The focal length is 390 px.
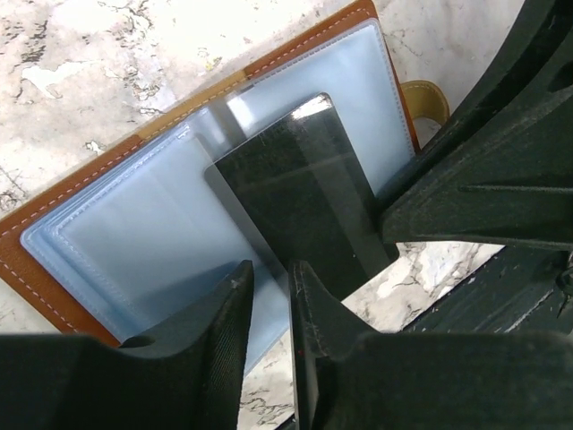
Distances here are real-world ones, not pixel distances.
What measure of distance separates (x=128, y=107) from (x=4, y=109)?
1.34 inches

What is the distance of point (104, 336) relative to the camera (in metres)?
0.135

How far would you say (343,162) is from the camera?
6.01 inches

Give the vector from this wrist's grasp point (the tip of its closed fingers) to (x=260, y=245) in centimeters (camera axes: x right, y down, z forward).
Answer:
(-0.4, -0.8, 0.4)

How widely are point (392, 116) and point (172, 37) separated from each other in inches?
3.56

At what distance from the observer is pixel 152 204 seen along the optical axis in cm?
13.0

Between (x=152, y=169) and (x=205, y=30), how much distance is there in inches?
2.07

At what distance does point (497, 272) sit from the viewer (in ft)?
0.853

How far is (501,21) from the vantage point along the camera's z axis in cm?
21.2

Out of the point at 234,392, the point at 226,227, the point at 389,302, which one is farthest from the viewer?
the point at 389,302

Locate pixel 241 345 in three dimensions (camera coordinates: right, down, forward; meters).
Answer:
(-0.013, 0.037, 0.110)

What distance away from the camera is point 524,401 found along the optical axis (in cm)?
3.0

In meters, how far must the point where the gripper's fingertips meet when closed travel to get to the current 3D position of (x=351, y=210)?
0.041

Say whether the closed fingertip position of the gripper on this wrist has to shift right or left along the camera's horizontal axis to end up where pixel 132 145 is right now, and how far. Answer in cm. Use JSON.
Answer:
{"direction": "left", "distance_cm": 4.5}

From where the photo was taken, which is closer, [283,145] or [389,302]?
[283,145]

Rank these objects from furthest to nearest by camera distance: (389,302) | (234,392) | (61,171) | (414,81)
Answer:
(389,302) → (414,81) → (61,171) → (234,392)

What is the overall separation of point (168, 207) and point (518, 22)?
145 mm

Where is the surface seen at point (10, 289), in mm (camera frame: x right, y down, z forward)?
(-87, 24, 122)

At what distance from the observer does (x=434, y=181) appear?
0.142m

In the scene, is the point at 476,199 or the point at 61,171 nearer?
the point at 61,171

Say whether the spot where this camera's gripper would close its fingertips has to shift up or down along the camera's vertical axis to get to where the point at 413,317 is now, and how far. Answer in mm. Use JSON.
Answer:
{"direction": "down", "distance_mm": 39}

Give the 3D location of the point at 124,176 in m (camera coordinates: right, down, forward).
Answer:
(-0.052, -0.012, 0.124)

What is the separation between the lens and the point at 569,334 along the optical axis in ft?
1.084

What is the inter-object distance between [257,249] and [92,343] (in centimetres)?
11.9

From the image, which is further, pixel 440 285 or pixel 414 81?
pixel 440 285

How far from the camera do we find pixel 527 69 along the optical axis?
137 mm
